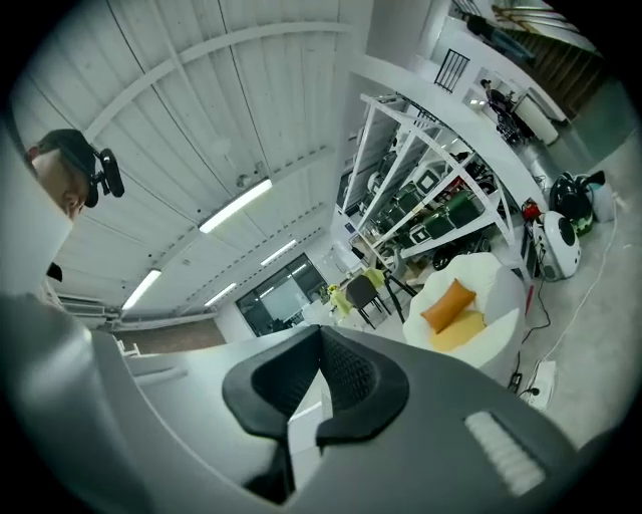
Prompt: Order the point at [257, 209] and the point at [291, 273] by distance to the camera: which is closest?
Response: the point at [257, 209]

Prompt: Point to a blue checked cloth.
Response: blue checked cloth not found

Prompt: is the point at [318, 282] more distant from the lens than the point at [409, 333]
Write 1 for yes and 0 for no.
Response: 1

Prompt: Where in the image can you see a pillow?
Response: [447, 304]

